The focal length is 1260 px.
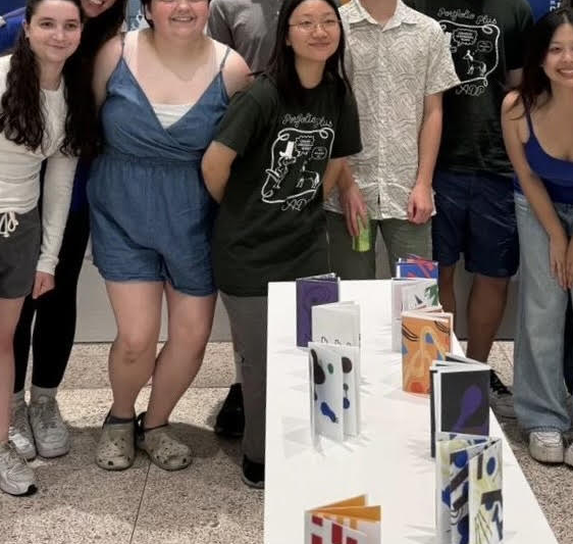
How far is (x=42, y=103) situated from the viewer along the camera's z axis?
330 cm

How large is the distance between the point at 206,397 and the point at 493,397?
39.8 inches

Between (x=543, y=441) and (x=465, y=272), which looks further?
(x=465, y=272)

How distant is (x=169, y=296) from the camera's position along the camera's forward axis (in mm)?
3705

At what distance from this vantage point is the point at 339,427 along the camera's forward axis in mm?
2136

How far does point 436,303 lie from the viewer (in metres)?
2.61

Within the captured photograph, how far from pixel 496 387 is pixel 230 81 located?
1.55m

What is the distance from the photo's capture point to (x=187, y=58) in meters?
3.48

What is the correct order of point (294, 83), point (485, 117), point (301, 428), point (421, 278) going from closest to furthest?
point (301, 428), point (421, 278), point (294, 83), point (485, 117)

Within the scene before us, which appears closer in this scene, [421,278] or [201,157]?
[421,278]

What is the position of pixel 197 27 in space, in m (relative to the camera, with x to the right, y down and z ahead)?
(-0.24, -0.67, 3.42)

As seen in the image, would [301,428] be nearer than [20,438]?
Yes

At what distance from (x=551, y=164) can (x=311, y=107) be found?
73 centimetres

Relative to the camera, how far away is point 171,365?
373 cm

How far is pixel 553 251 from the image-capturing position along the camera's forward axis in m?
3.68

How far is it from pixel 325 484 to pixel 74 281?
208 centimetres

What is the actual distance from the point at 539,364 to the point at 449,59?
0.98 m

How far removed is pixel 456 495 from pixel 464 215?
247 cm

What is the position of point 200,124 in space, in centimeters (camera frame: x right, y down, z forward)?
(-24, -41, 346)

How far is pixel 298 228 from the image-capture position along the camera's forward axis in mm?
3475

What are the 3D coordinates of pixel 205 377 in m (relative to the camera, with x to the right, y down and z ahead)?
(-0.30, 0.39, 4.76)

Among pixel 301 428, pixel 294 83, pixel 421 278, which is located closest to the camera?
pixel 301 428

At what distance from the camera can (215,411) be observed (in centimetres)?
434
